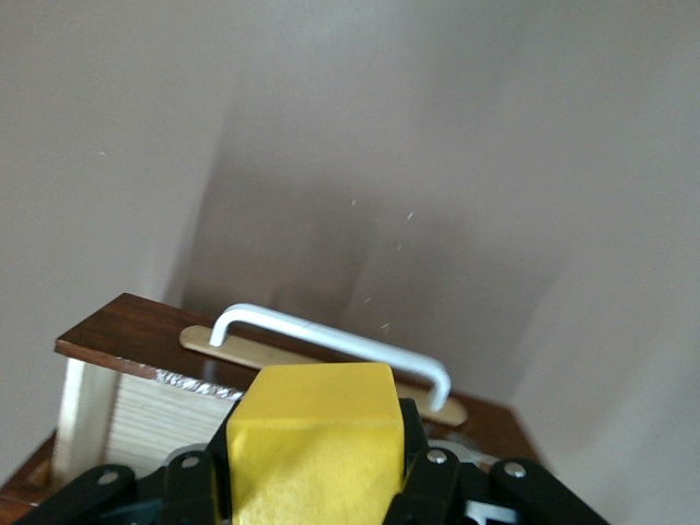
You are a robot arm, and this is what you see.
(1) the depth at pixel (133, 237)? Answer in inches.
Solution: 16.1 in
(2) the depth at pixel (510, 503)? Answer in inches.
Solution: 3.9 in
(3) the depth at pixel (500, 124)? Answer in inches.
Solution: 14.6 in
